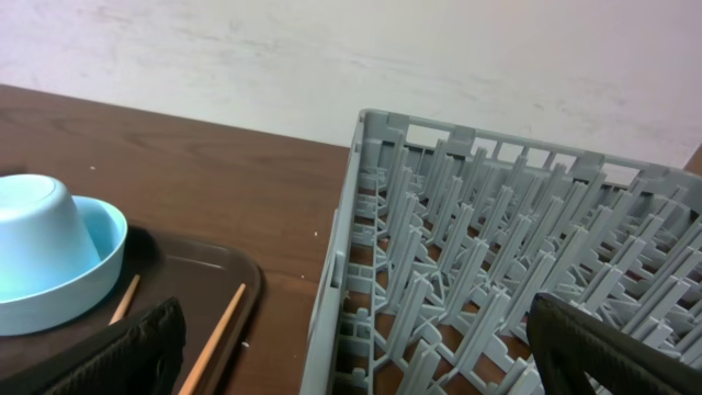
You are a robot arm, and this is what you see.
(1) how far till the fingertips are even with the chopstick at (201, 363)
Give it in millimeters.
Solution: About 100 millimeters.
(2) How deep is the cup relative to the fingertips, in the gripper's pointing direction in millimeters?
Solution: About 125 millimeters.
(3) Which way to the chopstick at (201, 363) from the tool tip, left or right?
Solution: Left.
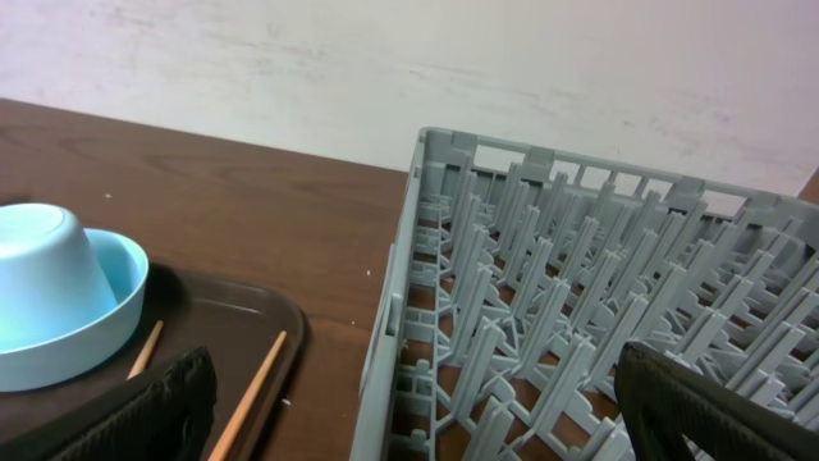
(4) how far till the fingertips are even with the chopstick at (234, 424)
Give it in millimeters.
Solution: About 100 millimeters.
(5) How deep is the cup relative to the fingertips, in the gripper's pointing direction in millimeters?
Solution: About 125 millimeters.
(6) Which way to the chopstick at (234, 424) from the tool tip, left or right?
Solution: Left.
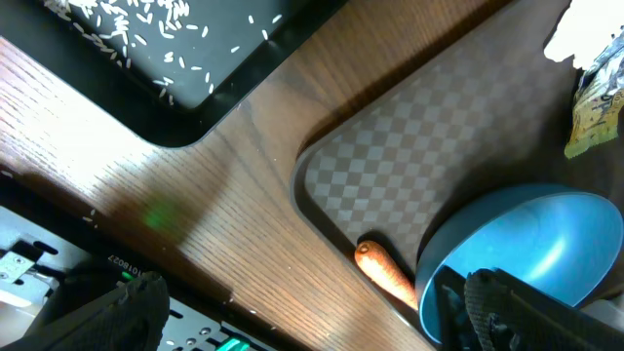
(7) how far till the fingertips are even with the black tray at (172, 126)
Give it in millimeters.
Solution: About 121 millimeters.
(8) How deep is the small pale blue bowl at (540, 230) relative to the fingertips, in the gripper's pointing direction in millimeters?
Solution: About 200 millimeters.
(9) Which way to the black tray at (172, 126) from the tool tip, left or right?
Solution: Left.
